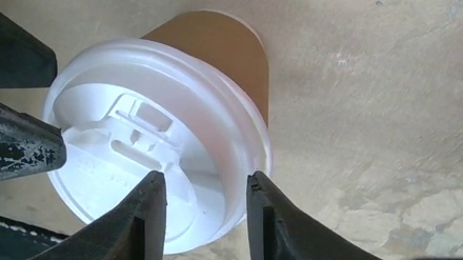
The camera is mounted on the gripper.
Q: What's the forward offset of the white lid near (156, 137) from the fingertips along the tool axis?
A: Something like 0.4 in.
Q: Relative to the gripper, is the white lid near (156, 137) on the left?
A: yes
